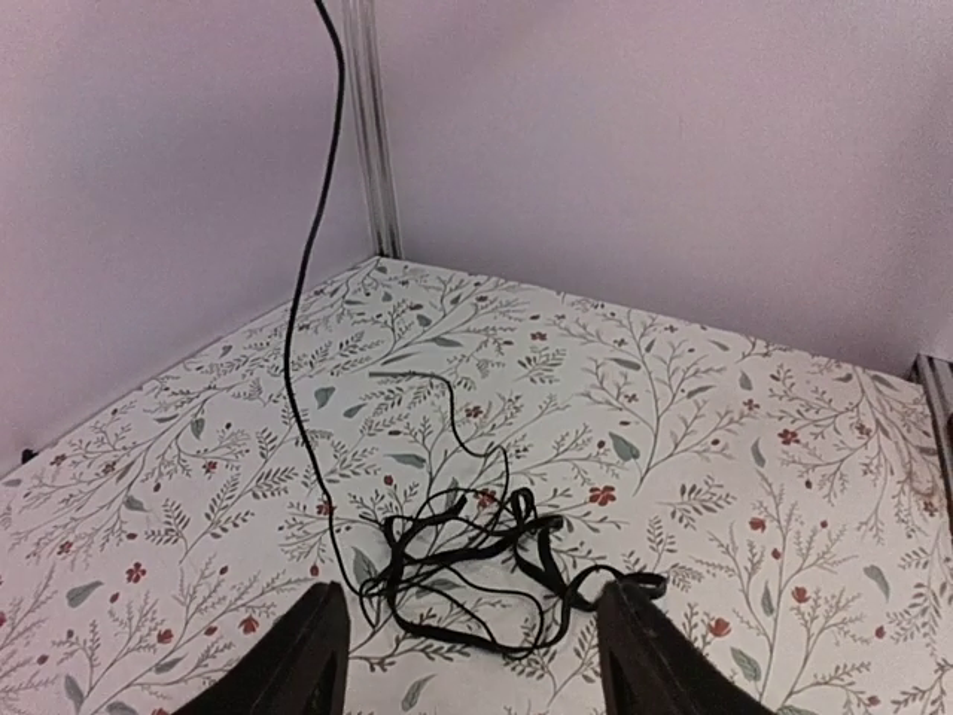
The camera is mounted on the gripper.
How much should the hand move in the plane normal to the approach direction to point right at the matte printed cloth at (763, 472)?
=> 20.2 cm to the right / 12.2 cm down
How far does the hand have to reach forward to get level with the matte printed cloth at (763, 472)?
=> About 18.0 cm
